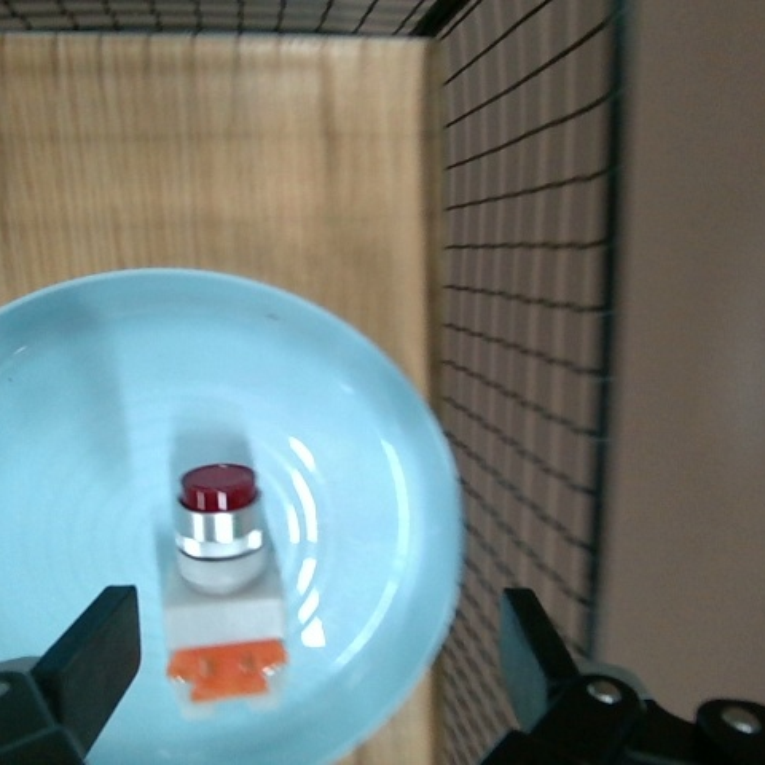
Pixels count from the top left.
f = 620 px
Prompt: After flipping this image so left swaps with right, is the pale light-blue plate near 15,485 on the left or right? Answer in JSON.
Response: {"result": "right"}

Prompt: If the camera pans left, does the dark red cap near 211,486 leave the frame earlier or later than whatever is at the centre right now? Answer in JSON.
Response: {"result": "later"}

